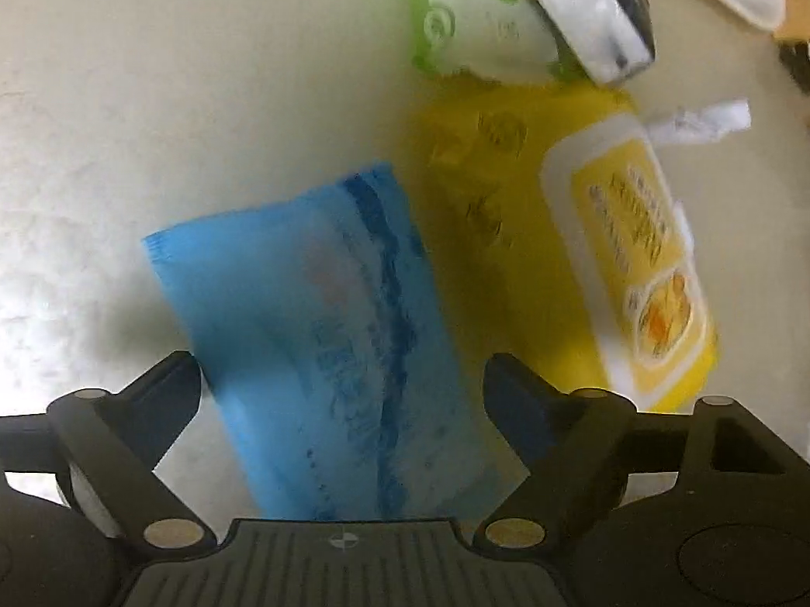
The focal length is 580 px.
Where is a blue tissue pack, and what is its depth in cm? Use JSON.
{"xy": [306, 303], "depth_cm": 16.1}
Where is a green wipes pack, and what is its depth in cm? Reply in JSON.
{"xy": [474, 12], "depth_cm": 18.0}
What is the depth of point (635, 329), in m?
0.170
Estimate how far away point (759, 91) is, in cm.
28.0
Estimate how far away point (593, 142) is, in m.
0.173
